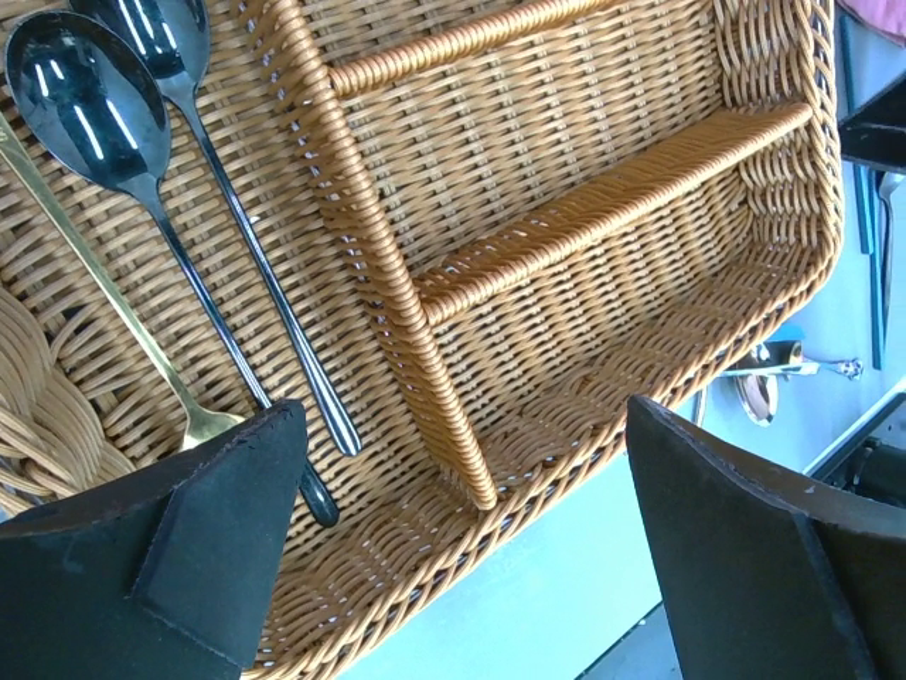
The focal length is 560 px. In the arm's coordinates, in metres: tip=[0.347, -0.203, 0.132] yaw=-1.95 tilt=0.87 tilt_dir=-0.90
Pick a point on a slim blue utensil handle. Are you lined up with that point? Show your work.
Slim blue utensil handle: at (341, 428)
Where the gripper would land if it went straight down: (342, 354)
Gap right in the picture ≈ -0.002 m
Gap up in the picture ≈ -0.032 m
Picture right, in the arm's axes = (cos(yaw), sin(yaw)) = (cos(-1.95), sin(-1.95)) = (-0.370, -0.929)
Picture up, in the arm's axes = (-sin(yaw), cos(yaw)) = (0.929, -0.370)
Move = gap right · picture right + gap up · picture up = -0.002 · (-0.370, -0.929) + (-0.032) · (0.929, -0.370) = (-0.029, 0.014) m
Goal = tip + move = (0.347, -0.203) + (-0.029, 0.014) = (0.318, -0.189) m
Distance to move = √((-0.029)² + 0.014²) = 0.032 m
Lined up (within 0.02 m)? 0.032 ≥ 0.02, so no
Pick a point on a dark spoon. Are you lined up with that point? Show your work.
Dark spoon: at (87, 95)
Where the gripper would land if it went straight down: (342, 354)
Gap right in the picture ≈ -0.084 m
Gap up in the picture ≈ 0.089 m
Picture right, in the arm's axes = (cos(yaw), sin(yaw)) = (cos(-1.95), sin(-1.95)) = (-0.370, -0.929)
Picture up, in the arm's axes = (-sin(yaw), cos(yaw)) = (0.929, -0.370)
Move = gap right · picture right + gap up · picture up = -0.084 · (-0.370, -0.929) + 0.089 · (0.929, -0.370) = (0.114, 0.045) m
Goal = tip + move = (0.347, -0.203) + (0.114, 0.045) = (0.461, -0.158) m
Distance to move = √(0.114² + 0.045²) = 0.123 m
Lined up (within 0.02 m)? 0.123 ≥ 0.02, so no
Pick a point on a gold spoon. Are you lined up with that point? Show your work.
Gold spoon: at (205, 424)
Where the gripper would land if it went straight down: (342, 354)
Gap right in the picture ≈ -0.057 m
Gap up in the picture ≈ -0.021 m
Picture right, in the arm's axes = (cos(yaw), sin(yaw)) = (cos(-1.95), sin(-1.95)) = (-0.370, -0.929)
Picture up, in the arm's axes = (-sin(yaw), cos(yaw)) = (0.929, -0.370)
Move = gap right · picture right + gap up · picture up = -0.057 · (-0.370, -0.929) + (-0.021) · (0.929, -0.370) = (0.002, 0.061) m
Goal = tip + move = (0.347, -0.203) + (0.002, 0.061) = (0.349, -0.142) m
Distance to move = √(0.002² + 0.061²) = 0.061 m
Lined up (within 0.02 m)? 0.061 ≥ 0.02, so no
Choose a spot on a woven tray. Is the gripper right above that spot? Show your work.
Woven tray: at (535, 213)
Where the gripper would land if it went straight down: (342, 354)
Gap right in the picture ≈ 0.096 m
Gap up in the picture ≈ 0.062 m
Picture right, in the arm's axes = (cos(yaw), sin(yaw)) = (cos(-1.95), sin(-1.95)) = (-0.370, -0.929)
Picture up, in the arm's axes = (-sin(yaw), cos(yaw)) = (0.929, -0.370)
Move = gap right · picture right + gap up · picture up = 0.096 · (-0.370, -0.929) + 0.062 · (0.929, -0.370) = (0.022, -0.112) m
Goal = tip + move = (0.347, -0.203) + (0.022, -0.112) = (0.369, -0.315) m
Distance to move = √(0.022² + (-0.112)²) = 0.114 m
Lined up (within 0.02 m)? 0.114 ≥ 0.02, so no
